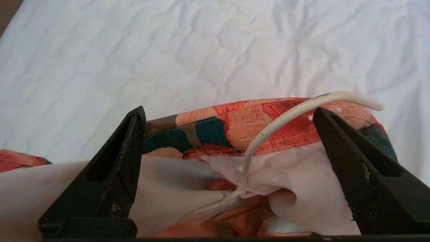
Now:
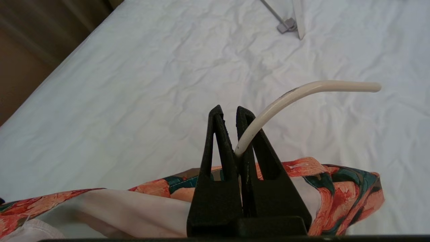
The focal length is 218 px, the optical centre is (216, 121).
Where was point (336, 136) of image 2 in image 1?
[418, 64]
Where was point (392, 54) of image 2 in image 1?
out of view
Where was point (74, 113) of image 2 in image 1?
[61, 42]
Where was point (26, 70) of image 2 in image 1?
out of view
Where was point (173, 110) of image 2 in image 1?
[178, 32]
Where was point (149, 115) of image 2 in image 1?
[149, 40]
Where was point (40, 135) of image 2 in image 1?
[29, 71]
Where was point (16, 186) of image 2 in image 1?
[14, 128]
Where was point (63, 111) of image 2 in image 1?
[48, 39]
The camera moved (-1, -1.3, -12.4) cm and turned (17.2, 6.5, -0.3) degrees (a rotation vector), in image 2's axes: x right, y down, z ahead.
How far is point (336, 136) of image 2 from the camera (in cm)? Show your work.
In image 1: (418, 64)
Lens distortion: small
Without the rotation = (418, 64) rotated by (-17.2, -6.5, 0.3) degrees = (372, 134)
Shift in x = 372 - 336 = 36 px
Pixels from centre = 372 - 216 = 156 px
Depth = (focal length * move right - pixels from centre * move ahead) / shift = (218 * (-1) - 156 * (-12.4)) / 36 = (-218 - (-1934.4)) / 36 = 1716.4 / 36 = 47.7 cm
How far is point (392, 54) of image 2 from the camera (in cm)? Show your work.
In image 1: out of view, so can't triangulate
Depth by eye ≈ 53.7 cm
